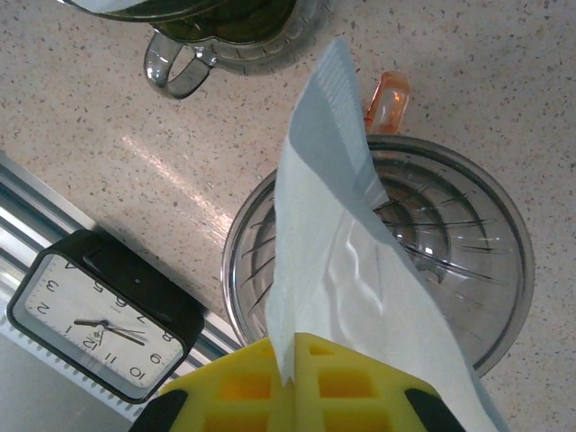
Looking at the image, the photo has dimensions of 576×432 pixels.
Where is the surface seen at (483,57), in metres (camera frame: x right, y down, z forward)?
(0.133, -0.112, 0.239)

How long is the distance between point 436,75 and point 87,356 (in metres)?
0.370

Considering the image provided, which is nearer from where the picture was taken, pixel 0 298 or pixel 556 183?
pixel 556 183

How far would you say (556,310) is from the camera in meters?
0.292

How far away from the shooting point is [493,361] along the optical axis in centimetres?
12.5

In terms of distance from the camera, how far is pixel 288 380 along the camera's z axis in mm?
66

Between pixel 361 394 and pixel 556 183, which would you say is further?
pixel 556 183

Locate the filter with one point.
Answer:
(346, 261)

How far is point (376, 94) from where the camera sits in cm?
22.4

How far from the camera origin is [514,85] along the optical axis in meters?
0.243

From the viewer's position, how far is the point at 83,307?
30.1 cm

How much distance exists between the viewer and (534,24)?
0.757 feet

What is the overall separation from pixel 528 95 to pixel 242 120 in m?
0.205

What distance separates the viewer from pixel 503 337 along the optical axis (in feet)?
0.401

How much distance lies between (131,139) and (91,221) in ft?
0.282

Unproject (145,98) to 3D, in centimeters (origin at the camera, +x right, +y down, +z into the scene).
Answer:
(-11.1, -9.3, 27.0)

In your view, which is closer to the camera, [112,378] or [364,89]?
[364,89]

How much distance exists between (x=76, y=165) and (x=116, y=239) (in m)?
0.071
